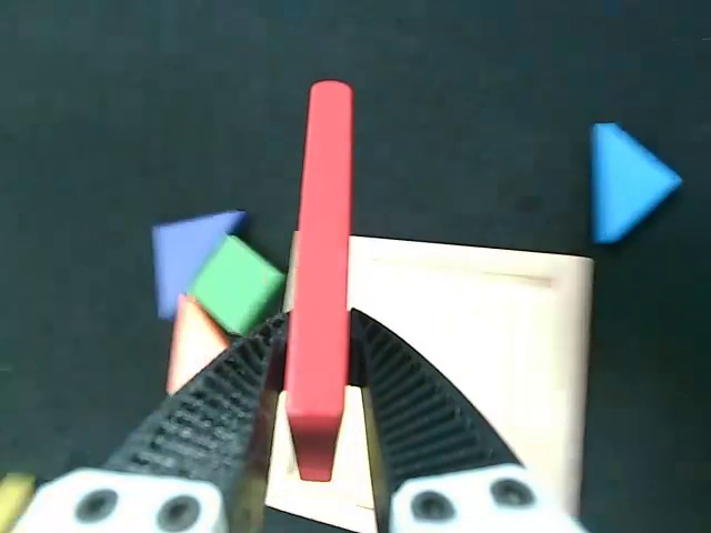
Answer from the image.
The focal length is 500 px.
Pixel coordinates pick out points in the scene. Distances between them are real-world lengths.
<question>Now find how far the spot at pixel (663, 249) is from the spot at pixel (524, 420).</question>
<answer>About 0.085 m, straight-line.</answer>
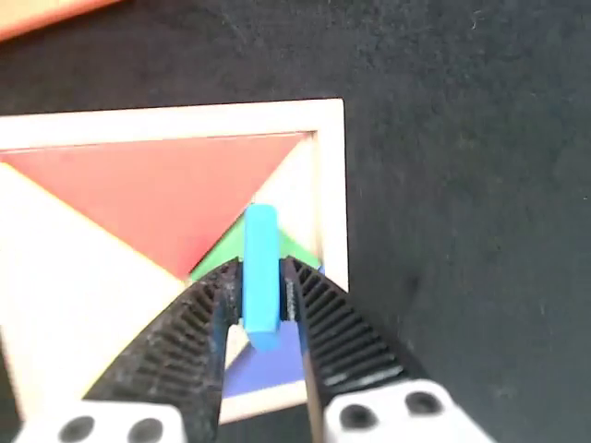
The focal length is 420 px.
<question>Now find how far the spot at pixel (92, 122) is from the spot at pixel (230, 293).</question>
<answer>About 0.073 m, straight-line.</answer>
